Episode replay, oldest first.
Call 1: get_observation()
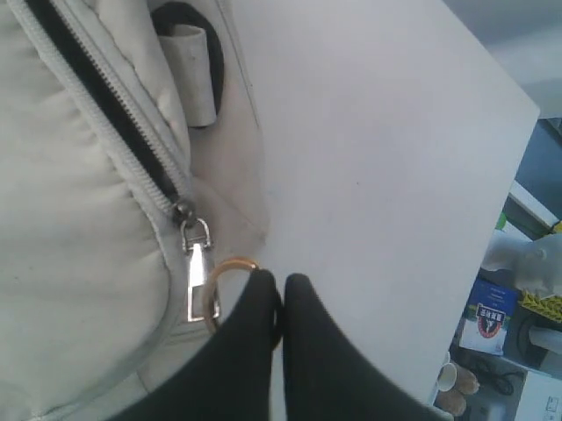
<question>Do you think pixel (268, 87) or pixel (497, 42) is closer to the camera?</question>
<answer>Pixel (268, 87) is nearer the lens.</answer>
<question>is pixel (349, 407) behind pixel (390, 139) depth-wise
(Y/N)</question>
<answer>N</answer>
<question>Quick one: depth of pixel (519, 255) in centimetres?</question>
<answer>Its depth is about 121.3 cm.</answer>
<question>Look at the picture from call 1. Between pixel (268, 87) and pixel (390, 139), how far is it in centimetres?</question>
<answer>Straight line: 12.6 cm.</answer>
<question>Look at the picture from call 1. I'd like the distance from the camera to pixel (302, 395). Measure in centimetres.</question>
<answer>6.8 cm or so.</answer>
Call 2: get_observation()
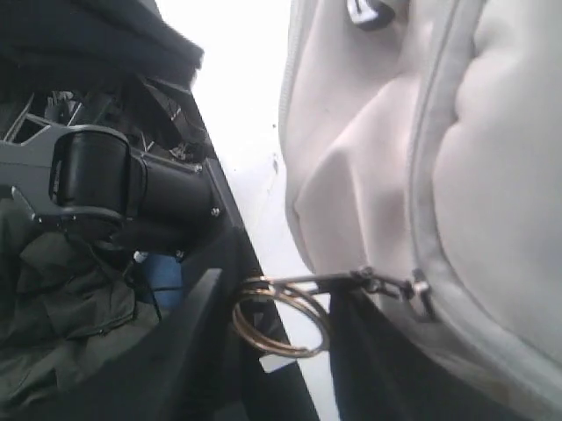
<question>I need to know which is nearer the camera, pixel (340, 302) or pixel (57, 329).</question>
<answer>The closer one is pixel (340, 302).</answer>
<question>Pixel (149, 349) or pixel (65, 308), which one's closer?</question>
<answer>Pixel (149, 349).</answer>
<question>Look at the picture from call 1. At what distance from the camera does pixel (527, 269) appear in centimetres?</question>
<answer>The depth is 119.0 cm.</answer>
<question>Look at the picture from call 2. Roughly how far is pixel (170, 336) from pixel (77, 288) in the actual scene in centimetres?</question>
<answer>My estimate is 99.2 cm.</answer>
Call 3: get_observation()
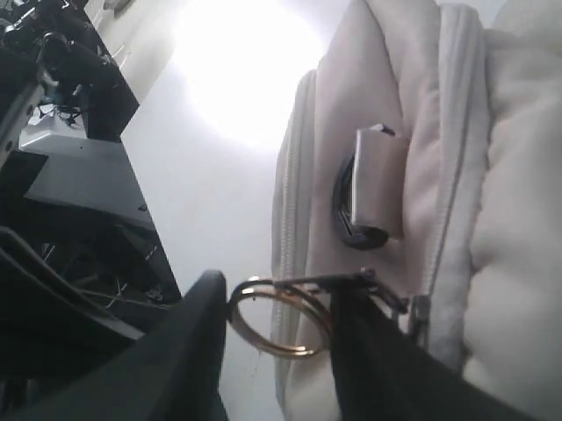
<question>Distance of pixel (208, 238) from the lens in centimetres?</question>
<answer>Close to 48.2 cm.</answer>
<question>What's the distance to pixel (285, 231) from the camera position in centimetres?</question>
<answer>The camera is 17.3 cm from pixel (285, 231).</answer>
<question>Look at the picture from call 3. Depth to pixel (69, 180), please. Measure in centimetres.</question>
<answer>Roughly 137.3 cm.</answer>
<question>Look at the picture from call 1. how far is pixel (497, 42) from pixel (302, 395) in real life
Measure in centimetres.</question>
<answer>Somewhere around 55.5 cm.</answer>
